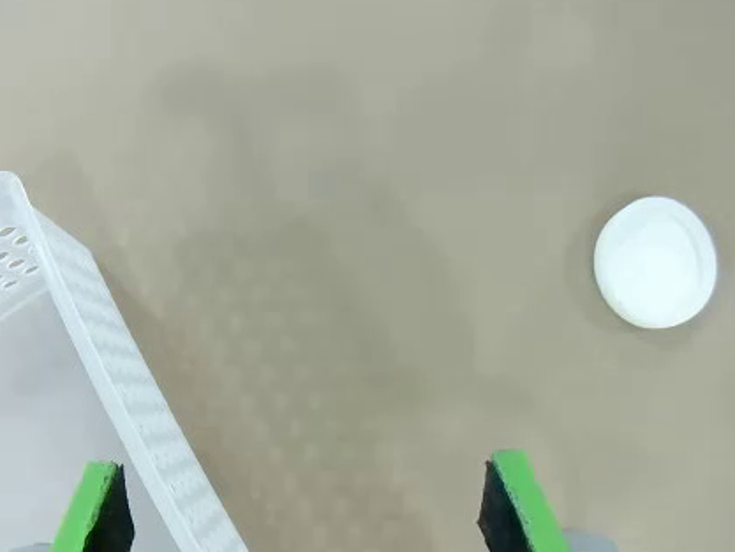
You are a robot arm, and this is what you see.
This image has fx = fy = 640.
Prompt: what depth is the small white round cap seen at (654, 263) at
Response: 9.6 inches

Prompt: what depth is point (214, 529) at
Response: 8.3 inches

Prompt: what depth is point (143, 445) at
Response: 6.9 inches

Prompt: what depth is point (482, 410) at
Response: 9.6 inches

Prompt: what depth is point (152, 526) at
Response: 9.4 inches

